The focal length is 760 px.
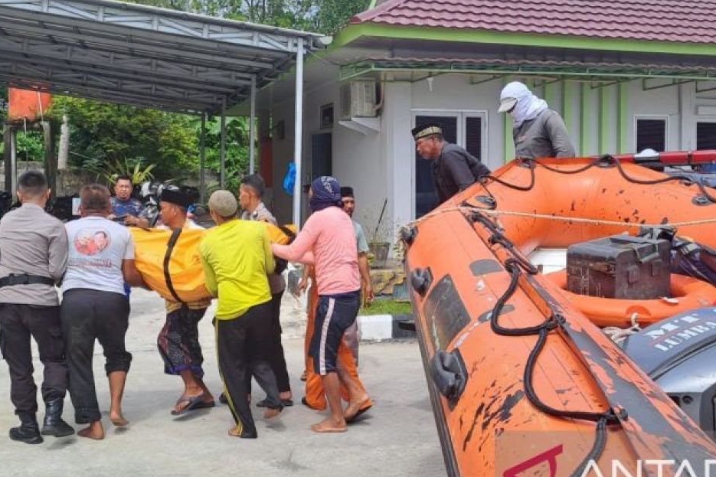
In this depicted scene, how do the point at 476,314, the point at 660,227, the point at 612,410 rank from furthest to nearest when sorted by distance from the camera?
the point at 660,227 → the point at 476,314 → the point at 612,410

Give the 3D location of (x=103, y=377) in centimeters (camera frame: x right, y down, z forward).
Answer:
(-194, 106, 578)

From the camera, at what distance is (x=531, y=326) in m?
2.41

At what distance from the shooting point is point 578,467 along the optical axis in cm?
173

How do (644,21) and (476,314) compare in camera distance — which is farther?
(644,21)

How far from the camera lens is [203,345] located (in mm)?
6887

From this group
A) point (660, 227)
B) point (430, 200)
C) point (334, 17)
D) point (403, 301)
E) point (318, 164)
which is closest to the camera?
point (660, 227)

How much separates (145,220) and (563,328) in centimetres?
416

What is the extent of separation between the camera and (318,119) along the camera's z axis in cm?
1220

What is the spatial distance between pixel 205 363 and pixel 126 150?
1301 cm

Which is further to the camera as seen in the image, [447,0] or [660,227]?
[447,0]

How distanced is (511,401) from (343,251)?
266cm

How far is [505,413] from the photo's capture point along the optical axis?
2.03 meters

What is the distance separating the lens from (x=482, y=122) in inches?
381

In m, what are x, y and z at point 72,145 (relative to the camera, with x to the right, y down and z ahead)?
(-7.11, -2.30, 18.65)

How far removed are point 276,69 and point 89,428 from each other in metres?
6.52

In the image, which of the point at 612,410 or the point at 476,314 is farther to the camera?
the point at 476,314

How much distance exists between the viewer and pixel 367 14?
8686mm

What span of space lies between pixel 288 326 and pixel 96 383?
2204 millimetres

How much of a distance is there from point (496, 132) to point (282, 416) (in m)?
5.84

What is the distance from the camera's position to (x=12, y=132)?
1560 centimetres

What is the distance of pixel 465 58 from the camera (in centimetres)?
904

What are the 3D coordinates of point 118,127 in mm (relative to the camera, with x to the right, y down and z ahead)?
(-5717, -2647, 17910)
